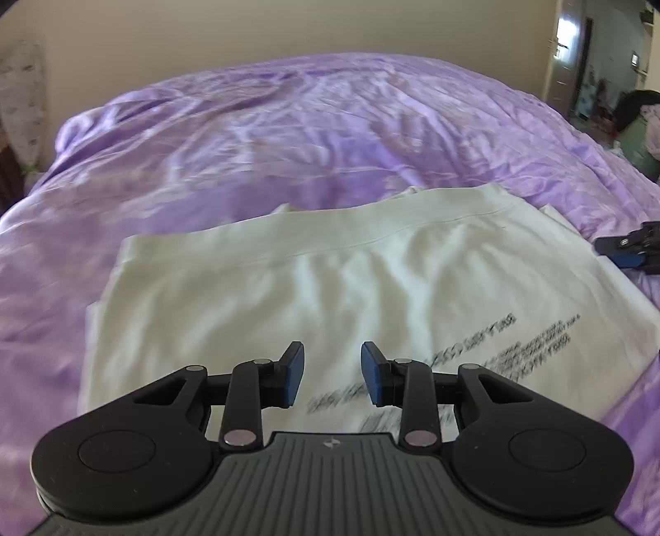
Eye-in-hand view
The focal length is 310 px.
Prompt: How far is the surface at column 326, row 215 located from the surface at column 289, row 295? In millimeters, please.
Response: Just about 106 mm.

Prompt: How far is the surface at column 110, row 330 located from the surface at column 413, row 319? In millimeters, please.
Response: Just about 233 mm.

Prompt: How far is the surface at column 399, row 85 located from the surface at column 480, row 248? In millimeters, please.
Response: Just about 634 mm.

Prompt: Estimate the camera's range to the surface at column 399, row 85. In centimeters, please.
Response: Around 69.0 cm.

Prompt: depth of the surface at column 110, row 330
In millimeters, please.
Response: I'd estimate 197 mm.

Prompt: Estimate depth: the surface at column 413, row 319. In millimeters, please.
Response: Estimated at 205 mm.

